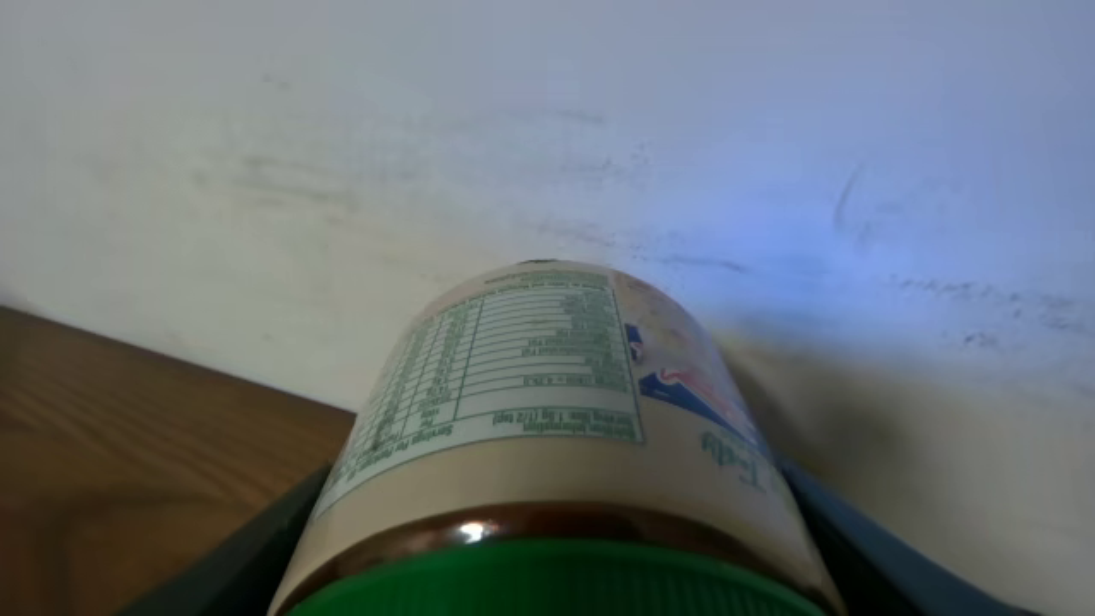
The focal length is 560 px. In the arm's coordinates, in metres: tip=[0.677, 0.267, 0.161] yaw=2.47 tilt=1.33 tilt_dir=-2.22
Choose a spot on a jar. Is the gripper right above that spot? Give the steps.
Jar: at (556, 485)
Spot straight below the gripper: (541, 509)
Gap right in the image ≈ 0.005 m
Gap up in the image ≈ -0.021 m, after correcting for the viewing angle (in raw pixels, the point is above the landing spot)
Image right, in the arm's axes = (cos(yaw), sin(yaw)) = (cos(2.47), sin(2.47)) = (-0.783, 0.622)
Image up, in the arm's axes = (-sin(yaw), cos(yaw)) = (-0.622, -0.783)
Move = gap right * image right + gap up * image up = 0.005 * (-0.783, 0.622) + (-0.021) * (-0.622, -0.783) = (0.009, 0.020) m
Goal = tip + move = (0.677, 0.267) + (0.009, 0.020) = (0.686, 0.287) m
Distance to move = sqrt(0.009^2 + 0.020^2) = 0.022 m
Lined up (within 0.02 m)? 0.022 >= 0.02, so no
